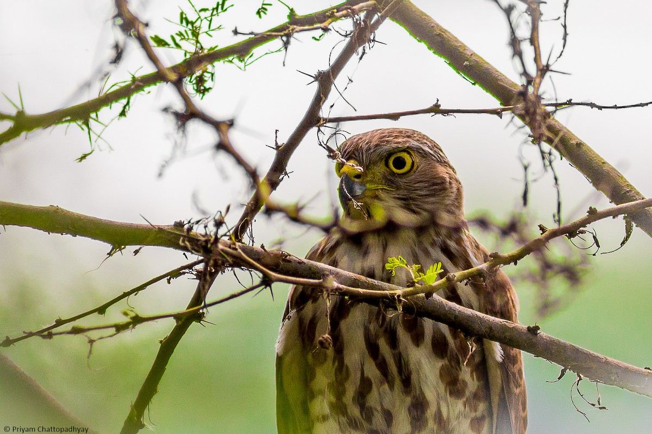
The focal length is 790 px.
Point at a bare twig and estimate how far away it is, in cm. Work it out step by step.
Position in the image: (414, 112)
Edges: (319, 122), (511, 108)
Size in pixels = sqrt((511 - 319)^2 + (122 - 108)^2) = 193 px
True size: about 7.7 cm
Depth = focal length * true size / size in pixels = 790 * 7.7 / 193 = 31.5 cm
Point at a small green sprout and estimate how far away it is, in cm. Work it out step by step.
Position in the image: (414, 270)
Edges: (385, 263), (436, 275)
Size in pixels = sqrt((436 - 385)^2 + (275 - 263)^2) = 52 px
True size: about 1.9 cm
Depth = focal length * true size / size in pixels = 790 * 1.9 / 52 = 28.9 cm
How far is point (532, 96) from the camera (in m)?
0.33
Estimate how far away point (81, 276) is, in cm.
35.4
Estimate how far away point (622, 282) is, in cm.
38.7
